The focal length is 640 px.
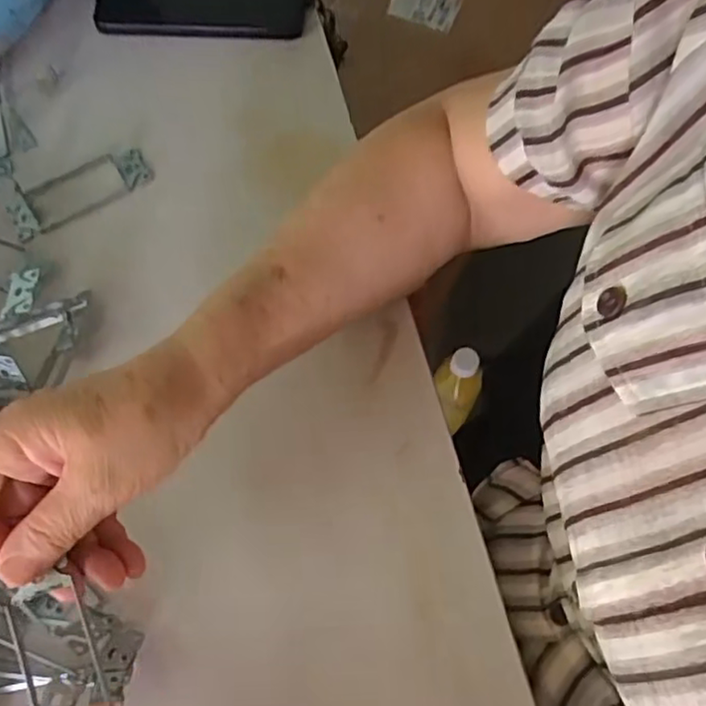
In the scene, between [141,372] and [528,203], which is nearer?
[141,372]

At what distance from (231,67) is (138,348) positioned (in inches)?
9.19

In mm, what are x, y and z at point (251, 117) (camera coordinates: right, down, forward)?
(-78, -173, 506)

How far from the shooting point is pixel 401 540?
383 mm

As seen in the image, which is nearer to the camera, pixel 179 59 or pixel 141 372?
pixel 141 372

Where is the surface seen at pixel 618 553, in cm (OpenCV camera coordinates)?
(11.0, 8.5, 26.1)

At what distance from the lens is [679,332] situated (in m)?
0.253

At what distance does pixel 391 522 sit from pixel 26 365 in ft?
0.839

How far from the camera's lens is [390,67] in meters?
1.030

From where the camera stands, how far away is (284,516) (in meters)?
0.385

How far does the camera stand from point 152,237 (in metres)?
0.474

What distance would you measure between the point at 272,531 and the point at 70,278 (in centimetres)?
23.2

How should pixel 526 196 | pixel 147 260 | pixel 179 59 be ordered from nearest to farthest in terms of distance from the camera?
pixel 526 196, pixel 147 260, pixel 179 59

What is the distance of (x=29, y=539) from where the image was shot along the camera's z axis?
27.6cm

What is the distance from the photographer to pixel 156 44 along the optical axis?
52.4cm

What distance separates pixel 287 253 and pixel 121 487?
14.8 cm

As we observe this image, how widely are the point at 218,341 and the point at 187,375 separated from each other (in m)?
0.023

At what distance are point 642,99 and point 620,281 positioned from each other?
7.4 centimetres

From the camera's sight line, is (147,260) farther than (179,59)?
No

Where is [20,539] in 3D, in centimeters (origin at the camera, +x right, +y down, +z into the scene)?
(-15.2, 8.6, 27.7)

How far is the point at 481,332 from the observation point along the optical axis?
3.405 feet

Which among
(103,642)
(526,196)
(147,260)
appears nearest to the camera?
(103,642)

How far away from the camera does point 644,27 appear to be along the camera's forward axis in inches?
10.66
